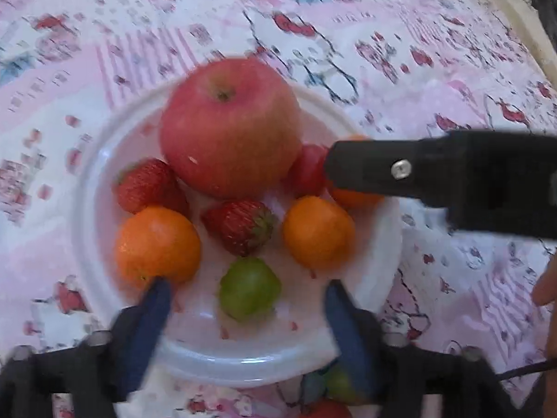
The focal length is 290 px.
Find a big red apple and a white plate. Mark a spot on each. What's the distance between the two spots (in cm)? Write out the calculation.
Big red apple: at (230, 127), depth: about 12.4 cm
White plate: at (204, 346), depth: about 13.2 cm
Offset in the image plane: about 10.7 cm
Depth offset = 13.2 - 12.4 = 0.8 cm
Straight-line distance = sqrt(offset in the image plane^2 + depth offset^2) = sqrt(10.7^2 + 0.8^2) = 10.7 cm
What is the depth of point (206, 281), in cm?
15.8
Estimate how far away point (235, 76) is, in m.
0.130
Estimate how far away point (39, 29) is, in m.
0.197
